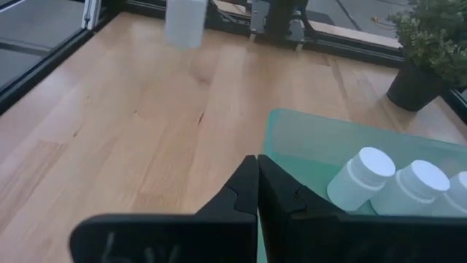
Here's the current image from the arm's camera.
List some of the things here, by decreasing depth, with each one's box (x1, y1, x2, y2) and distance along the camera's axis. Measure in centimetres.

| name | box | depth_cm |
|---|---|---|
| green potted plant | [387, 0, 467, 111] | 33.5 |
| green translucent tray | [263, 109, 467, 200] | 30.1 |

